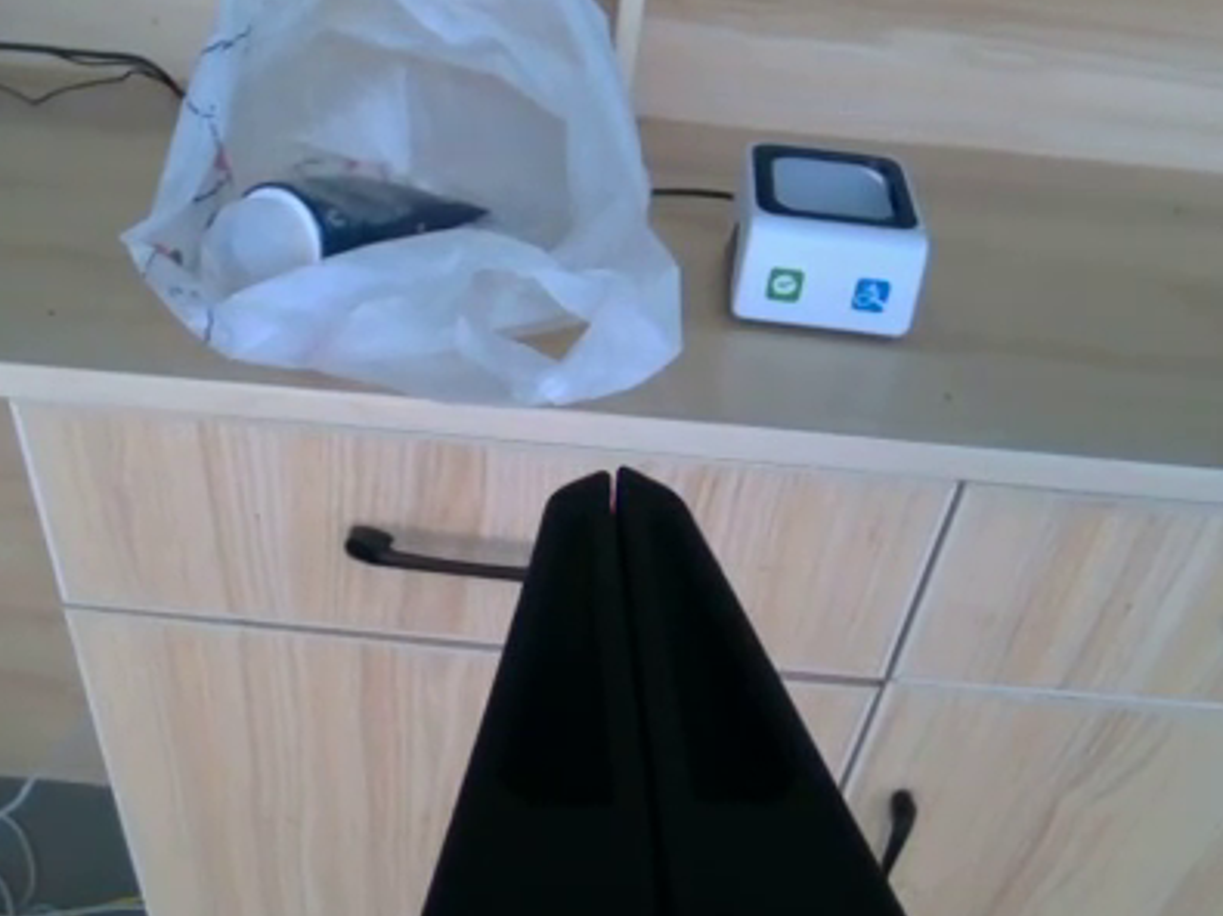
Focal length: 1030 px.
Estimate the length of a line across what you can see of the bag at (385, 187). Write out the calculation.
Physical size: about 24.3 cm
Edge pixels: (159, 187), (648, 187)
Apparent size = 648 - 159 = 489 px
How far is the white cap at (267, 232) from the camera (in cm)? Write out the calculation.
Physical size: about 5.6 cm
Edge pixels: (204, 256), (312, 216)
Apparent size = sqrt((312 - 204)^2 + (256 - 216)^2) = 115 px
Depth = focal length * physical size / apparent size = 1030 * 5.6 / 115 = 50.2 cm
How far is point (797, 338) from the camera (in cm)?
54.3
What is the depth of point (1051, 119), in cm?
82.6
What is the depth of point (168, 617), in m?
0.552
